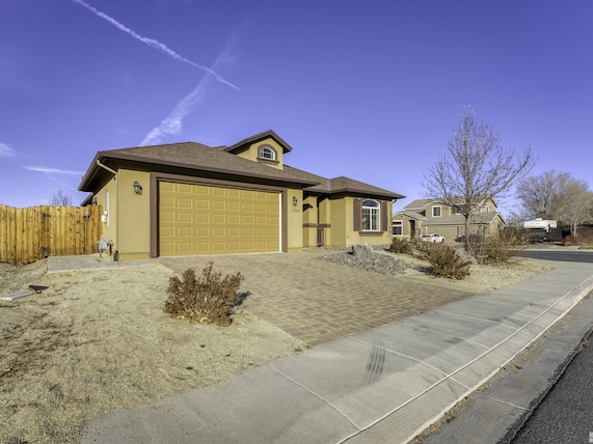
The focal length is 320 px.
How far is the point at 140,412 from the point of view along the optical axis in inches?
101

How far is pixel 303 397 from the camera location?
2827 mm

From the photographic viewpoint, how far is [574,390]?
3199mm

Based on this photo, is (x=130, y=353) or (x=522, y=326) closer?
(x=130, y=353)

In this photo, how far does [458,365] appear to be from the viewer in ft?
11.9

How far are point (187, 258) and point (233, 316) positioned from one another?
240 inches

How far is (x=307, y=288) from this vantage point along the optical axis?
7.46 meters

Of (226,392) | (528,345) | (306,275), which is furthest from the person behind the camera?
(306,275)

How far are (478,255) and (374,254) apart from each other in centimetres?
435

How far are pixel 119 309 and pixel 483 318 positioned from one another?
597 centimetres

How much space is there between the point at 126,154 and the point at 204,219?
3348 millimetres

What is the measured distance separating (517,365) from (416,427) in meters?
2.15

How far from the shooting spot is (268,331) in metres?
4.54

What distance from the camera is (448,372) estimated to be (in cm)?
345

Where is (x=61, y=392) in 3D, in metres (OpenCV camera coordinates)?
(-1.99, 1.45, 2.74)

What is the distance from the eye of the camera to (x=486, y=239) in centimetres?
1298

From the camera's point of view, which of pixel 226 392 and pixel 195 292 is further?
pixel 195 292

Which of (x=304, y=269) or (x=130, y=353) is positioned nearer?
(x=130, y=353)

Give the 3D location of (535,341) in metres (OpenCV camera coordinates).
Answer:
(3.51, 1.77, 4.69)

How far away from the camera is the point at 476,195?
1369cm

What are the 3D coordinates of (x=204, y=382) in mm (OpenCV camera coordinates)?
(-884, 1536, 3075)

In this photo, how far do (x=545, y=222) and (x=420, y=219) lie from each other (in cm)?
1693

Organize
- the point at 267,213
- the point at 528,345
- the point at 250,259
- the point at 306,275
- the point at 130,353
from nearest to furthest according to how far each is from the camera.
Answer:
the point at 130,353
the point at 528,345
the point at 306,275
the point at 250,259
the point at 267,213
